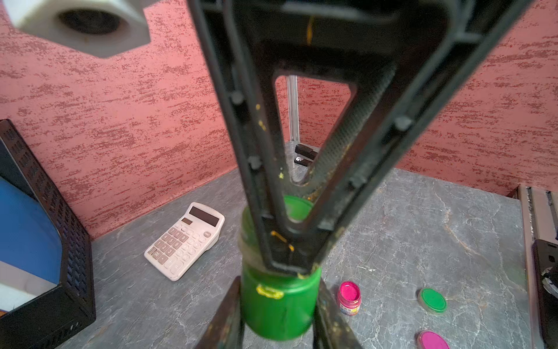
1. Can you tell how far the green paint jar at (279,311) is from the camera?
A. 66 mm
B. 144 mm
A
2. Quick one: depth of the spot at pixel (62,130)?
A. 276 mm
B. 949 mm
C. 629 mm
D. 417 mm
D
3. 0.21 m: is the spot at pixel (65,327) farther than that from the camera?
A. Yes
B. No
A
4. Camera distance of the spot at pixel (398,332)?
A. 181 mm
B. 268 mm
B
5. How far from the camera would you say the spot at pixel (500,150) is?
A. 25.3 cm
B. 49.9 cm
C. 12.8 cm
B
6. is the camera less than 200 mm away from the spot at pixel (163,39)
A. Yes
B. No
B
